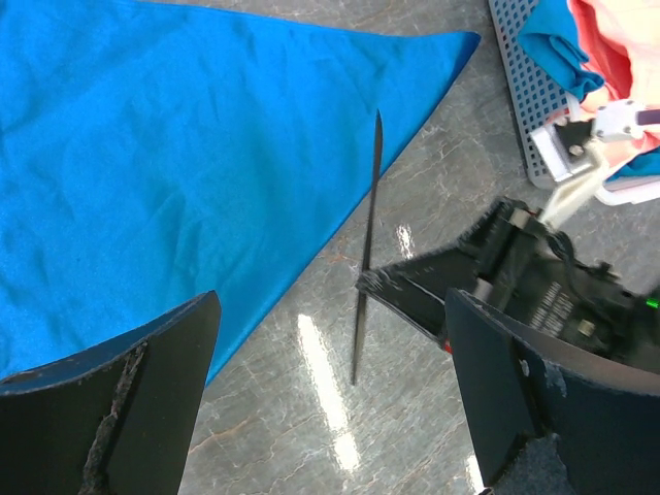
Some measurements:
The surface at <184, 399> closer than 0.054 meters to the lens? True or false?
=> false
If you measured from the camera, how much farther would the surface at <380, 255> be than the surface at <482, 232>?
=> 0.169 meters
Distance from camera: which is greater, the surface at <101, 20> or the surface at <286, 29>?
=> the surface at <286, 29>
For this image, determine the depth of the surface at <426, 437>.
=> 0.424 meters
